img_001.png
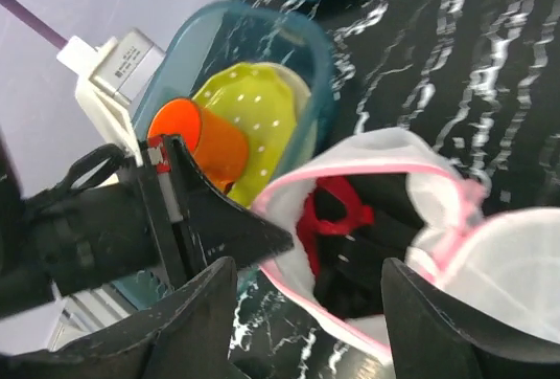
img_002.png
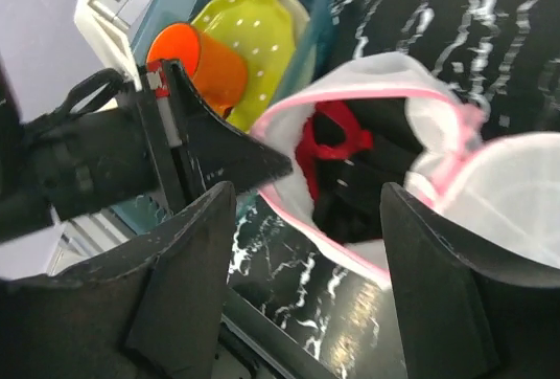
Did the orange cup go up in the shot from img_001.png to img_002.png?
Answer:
yes
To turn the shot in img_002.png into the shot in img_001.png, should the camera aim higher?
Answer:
yes
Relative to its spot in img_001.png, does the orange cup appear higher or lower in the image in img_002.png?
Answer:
higher
